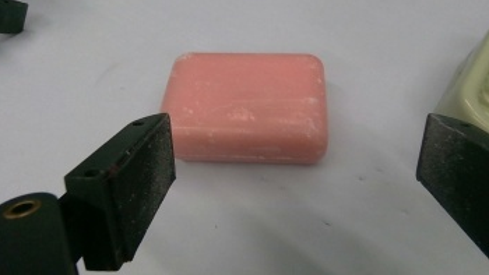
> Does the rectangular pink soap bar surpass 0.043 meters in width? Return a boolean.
true
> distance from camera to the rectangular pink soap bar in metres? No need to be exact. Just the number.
0.14
